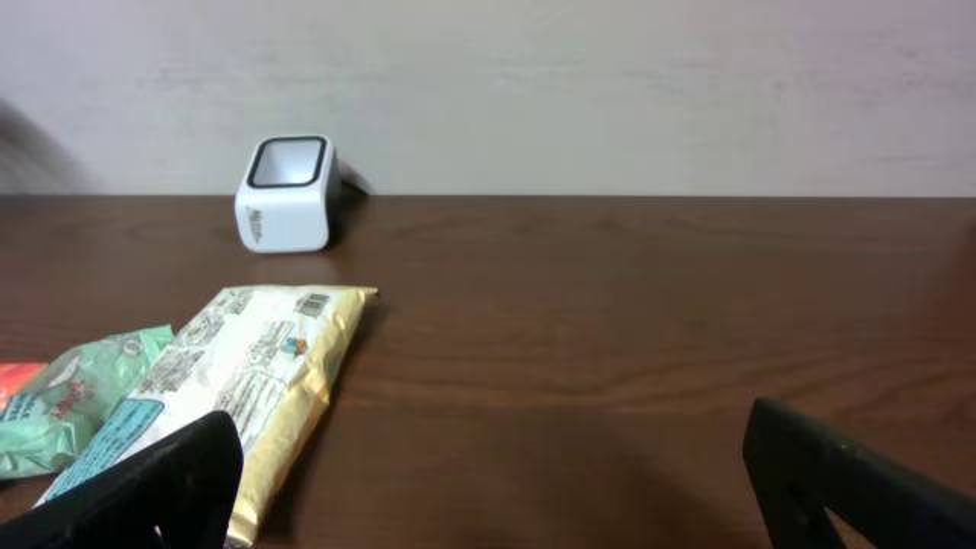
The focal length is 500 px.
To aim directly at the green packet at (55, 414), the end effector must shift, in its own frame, down.
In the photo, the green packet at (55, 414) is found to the left of the gripper.
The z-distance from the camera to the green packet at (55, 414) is 273 mm.
